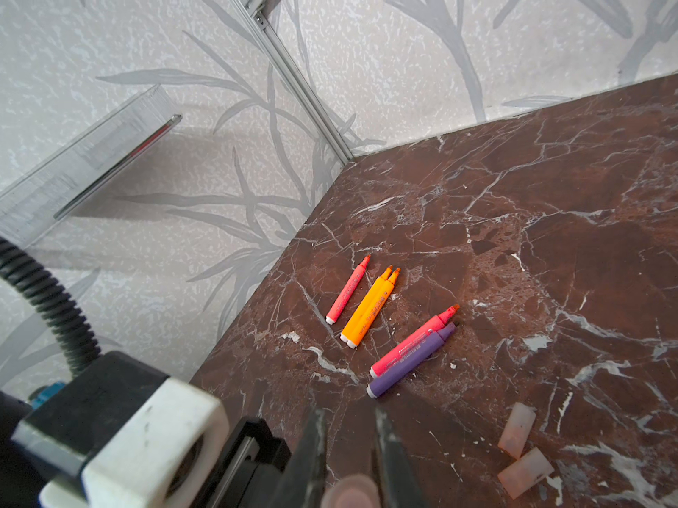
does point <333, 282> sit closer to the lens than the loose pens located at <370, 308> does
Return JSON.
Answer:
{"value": false}
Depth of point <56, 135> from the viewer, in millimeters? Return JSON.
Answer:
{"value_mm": 493}
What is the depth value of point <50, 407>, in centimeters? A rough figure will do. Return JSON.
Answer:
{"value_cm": 8}
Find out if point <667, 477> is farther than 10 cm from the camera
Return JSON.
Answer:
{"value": true}
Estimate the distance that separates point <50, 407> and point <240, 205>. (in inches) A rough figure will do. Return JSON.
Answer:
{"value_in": 25}
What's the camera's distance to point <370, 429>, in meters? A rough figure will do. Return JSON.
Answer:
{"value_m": 0.30}
